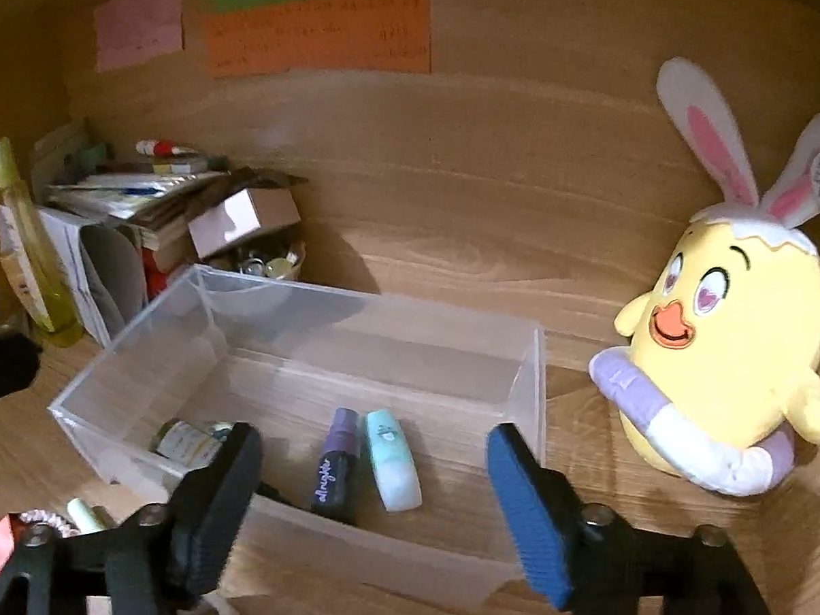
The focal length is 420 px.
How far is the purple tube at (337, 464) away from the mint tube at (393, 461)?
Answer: 0.035 metres
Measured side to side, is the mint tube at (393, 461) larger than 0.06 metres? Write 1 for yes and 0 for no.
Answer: 0
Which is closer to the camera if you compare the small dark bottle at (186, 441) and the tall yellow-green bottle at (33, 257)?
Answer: the small dark bottle
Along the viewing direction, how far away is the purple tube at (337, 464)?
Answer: 0.228 metres
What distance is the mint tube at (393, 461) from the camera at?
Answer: 0.241 metres
